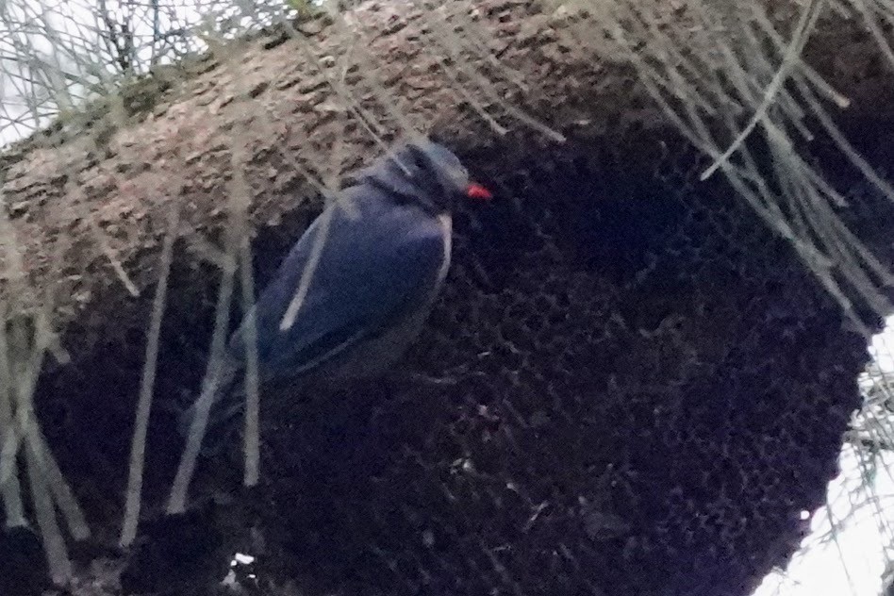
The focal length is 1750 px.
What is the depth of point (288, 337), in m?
0.747
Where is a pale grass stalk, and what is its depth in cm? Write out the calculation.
Location: (147, 388)
Edges: (124, 546), (175, 206)
Size in pixels = √((175 − 124)² + (546 − 206)²) = 344 px
True size ≈ 12.2 cm
Depth = focal length × true size / size in pixels = 1750 × 12.2 / 344 = 62.1 cm
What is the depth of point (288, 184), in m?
0.731
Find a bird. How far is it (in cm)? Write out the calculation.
Location: (355, 278)
Edges: (185, 431), (459, 162)
Size in pixels = √((459 − 185)² + (431 − 162)²) = 384 px
True size ≈ 16.6 cm
Depth = focal length × true size / size in pixels = 1750 × 16.6 / 384 = 75.7 cm
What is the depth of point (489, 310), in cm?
78.0
